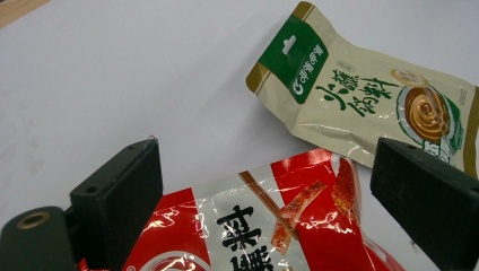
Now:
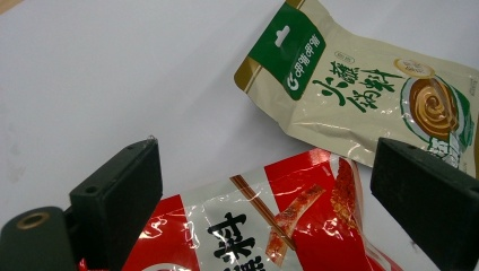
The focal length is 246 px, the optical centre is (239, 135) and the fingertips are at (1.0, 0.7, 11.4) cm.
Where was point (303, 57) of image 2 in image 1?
[307, 64]
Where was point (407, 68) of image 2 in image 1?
[403, 77]
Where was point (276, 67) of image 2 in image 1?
[283, 72]
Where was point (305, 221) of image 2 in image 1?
[308, 214]
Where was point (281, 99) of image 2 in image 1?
[288, 103]
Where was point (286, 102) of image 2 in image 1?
[292, 105]
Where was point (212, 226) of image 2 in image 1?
[221, 218]
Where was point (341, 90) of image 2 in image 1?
[342, 96]
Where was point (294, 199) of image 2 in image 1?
[298, 193]
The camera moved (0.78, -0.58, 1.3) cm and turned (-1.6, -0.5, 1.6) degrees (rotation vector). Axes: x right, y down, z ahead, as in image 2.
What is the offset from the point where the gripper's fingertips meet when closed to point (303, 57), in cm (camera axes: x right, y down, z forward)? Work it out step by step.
In image 1: (307, 64)
Lens distortion: small
Corrected for the turn = (307, 64) rotated by (1.6, 0.5, -1.6) degrees = (308, 54)
Parallax in x = 308 - 303 = 5 px, too small to triangulate
Depth ≈ 18.9 cm
Right of the camera = (x - centre x) * depth / focal length = (303 - 239) * 18.9 / 246 = 4.9 cm
Down from the camera = (y - centre y) * depth / focal length = (57 - 135) * 18.9 / 246 = -6.0 cm
From the fingertips = (right, down, depth) - fingertips = (4.9, -6.0, 18.9) - (1.0, 0.7, 11.4) = (3.9, -6.7, 7.5) cm
Would the fingertips close on that exact spot? no
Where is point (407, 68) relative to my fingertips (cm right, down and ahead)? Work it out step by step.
In image 1: (403, 77)
Lens distortion: small
Corrected for the turn = (403, 77) rotated by (1.6, 0.5, -1.6) degrees = (406, 65)
Parallax in y = 65 - 68 = -3 px, too small to triangulate
Depth ≈ 18.9 cm
Right of the camera = (x - centre x) * depth / focal length = (407 - 239) * 18.9 / 246 = 12.9 cm
Down from the camera = (y - centre y) * depth / focal length = (68 - 135) * 18.9 / 246 = -5.1 cm
From the fingertips = (right, down, depth) - fingertips = (12.9, -5.1, 18.9) - (1.0, 0.7, 11.4) = (11.9, -5.8, 7.5) cm
Would the fingertips close on that exact spot? no
